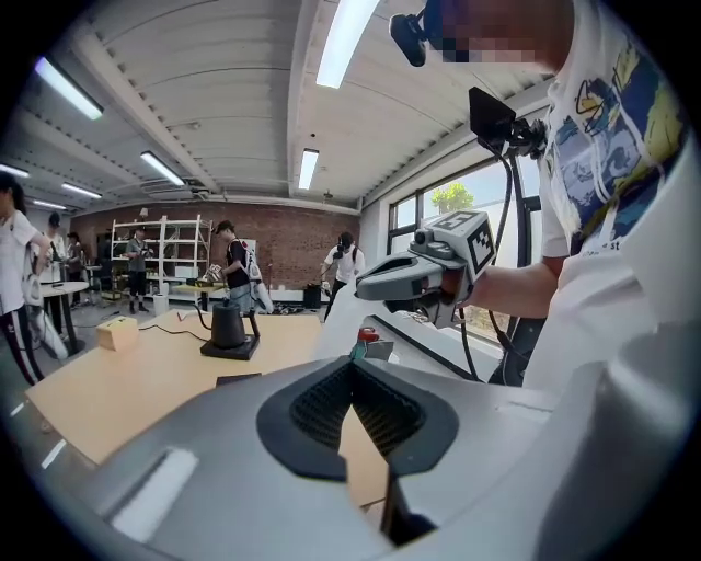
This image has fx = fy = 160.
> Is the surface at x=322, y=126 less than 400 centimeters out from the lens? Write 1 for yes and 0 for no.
1
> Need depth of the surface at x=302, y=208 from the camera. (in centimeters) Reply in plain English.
The depth of the surface at x=302, y=208 is 391.8 centimeters.
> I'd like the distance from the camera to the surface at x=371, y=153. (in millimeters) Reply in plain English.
The z-distance from the camera to the surface at x=371, y=153 is 2217 millimeters.
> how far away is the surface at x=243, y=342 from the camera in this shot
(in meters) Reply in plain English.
From the lens, the surface at x=243, y=342 is about 0.554 meters away.
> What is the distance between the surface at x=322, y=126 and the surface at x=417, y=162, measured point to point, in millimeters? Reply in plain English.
The surface at x=417, y=162 lies at a distance from the surface at x=322, y=126 of about 1461 millimeters.
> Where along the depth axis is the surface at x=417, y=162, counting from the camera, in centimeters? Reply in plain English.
The surface at x=417, y=162 appears at a camera distance of 210.5 centimeters.
